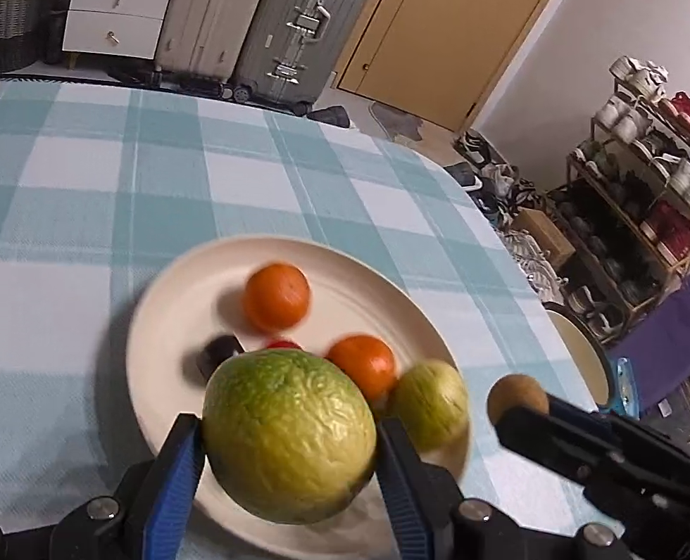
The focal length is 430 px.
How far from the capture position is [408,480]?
90mm

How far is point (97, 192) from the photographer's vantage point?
312 millimetres

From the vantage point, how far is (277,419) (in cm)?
9.8

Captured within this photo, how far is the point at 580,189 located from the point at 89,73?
2.356m

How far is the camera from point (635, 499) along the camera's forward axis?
113 mm

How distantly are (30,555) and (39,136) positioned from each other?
41.1cm

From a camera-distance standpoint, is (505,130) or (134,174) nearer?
(134,174)

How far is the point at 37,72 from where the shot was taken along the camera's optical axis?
132.8 cm

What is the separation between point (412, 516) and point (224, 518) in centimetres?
12.8

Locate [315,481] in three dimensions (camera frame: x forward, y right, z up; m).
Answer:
(0.095, -0.006, -0.048)

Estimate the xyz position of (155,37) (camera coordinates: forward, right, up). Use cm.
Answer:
(141.2, -71.2, 99.0)

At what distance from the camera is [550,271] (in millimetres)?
1690

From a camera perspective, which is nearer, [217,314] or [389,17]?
[217,314]

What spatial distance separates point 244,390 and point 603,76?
8.971ft

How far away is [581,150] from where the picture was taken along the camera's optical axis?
5.958ft

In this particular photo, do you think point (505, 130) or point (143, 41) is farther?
point (505, 130)

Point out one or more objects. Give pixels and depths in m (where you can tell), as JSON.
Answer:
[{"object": "large green-yellow citrus fruit", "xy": [291, 436], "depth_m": 0.097}, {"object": "brown fruit", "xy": [515, 396], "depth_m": 0.156}, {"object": "cream plate", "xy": [174, 323], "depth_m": 0.253}, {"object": "shelf rack", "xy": [660, 190]}]

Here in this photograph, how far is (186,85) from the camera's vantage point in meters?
1.630
